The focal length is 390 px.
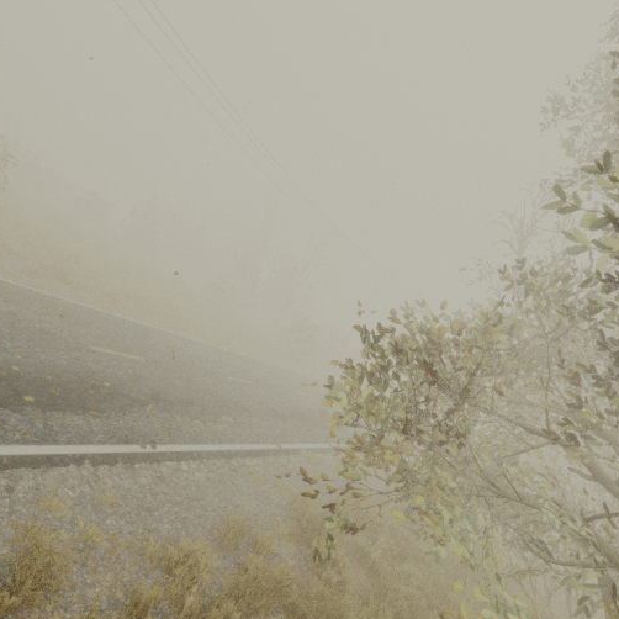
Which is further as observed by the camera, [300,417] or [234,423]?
[300,417]

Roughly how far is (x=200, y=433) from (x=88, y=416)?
8.17 feet

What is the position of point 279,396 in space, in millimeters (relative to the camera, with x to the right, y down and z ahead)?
(-1159, 3409, 15283)

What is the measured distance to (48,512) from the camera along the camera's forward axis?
189 inches

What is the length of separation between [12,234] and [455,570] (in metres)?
18.2

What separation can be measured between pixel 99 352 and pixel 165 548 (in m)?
5.61

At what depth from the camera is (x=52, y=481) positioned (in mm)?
5266

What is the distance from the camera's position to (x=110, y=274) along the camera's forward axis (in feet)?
65.6

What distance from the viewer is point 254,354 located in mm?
22309

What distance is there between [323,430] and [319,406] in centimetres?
331

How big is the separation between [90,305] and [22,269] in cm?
230

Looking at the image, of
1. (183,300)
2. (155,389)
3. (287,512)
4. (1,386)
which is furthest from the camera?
(183,300)

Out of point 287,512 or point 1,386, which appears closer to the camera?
point 1,386

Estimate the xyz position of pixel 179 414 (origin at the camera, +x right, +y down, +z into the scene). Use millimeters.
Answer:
(-2899, 2377, 8854)

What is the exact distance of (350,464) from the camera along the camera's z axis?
16.6 feet

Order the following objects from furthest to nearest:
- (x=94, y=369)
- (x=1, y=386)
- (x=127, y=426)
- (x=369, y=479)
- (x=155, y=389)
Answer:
(x=369, y=479) → (x=155, y=389) → (x=94, y=369) → (x=127, y=426) → (x=1, y=386)

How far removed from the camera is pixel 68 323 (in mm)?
10104

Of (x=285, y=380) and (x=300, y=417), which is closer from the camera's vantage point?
(x=300, y=417)

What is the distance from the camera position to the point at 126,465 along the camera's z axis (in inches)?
253

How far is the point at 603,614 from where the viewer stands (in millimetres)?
12649

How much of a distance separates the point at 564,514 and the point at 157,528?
18.6ft

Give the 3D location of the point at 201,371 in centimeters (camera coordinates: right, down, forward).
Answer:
(-340, 200, 1256)
